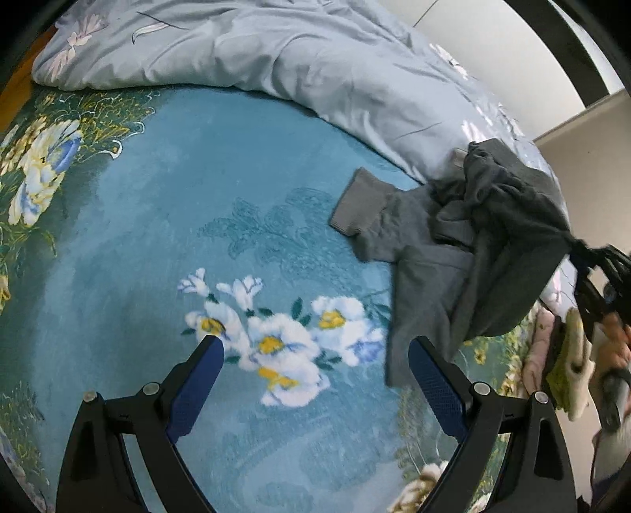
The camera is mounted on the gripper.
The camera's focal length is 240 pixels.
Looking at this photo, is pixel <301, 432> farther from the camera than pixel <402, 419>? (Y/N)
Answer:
N
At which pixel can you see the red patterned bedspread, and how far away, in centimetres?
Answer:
No red patterned bedspread in view, so I can't say.
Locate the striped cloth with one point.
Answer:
I'd need a view that shows the striped cloth, and this one doesn't.
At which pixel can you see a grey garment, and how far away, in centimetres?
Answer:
<453, 252>, 29.9 cm
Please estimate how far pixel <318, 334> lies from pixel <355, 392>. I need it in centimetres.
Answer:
My estimate is 8.3 cm.
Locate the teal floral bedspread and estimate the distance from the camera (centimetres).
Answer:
<157, 236>, 21.9 cm
